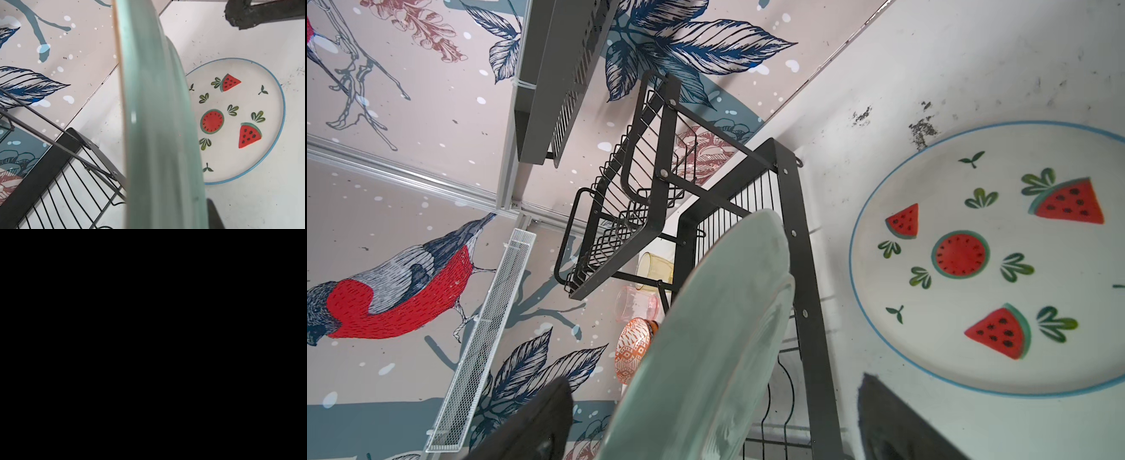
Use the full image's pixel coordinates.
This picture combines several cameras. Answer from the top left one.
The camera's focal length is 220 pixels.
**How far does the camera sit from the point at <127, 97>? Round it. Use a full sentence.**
Along the camera's viewing axis, the point at <127, 97> is 0.07 m out.

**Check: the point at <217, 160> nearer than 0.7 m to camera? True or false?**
true

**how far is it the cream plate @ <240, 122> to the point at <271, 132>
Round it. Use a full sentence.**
The distance separating the cream plate @ <240, 122> and the point at <271, 132> is roughly 0.05 m.

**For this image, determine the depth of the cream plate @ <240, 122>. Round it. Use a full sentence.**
The cream plate @ <240, 122> is at a depth of 0.31 m.

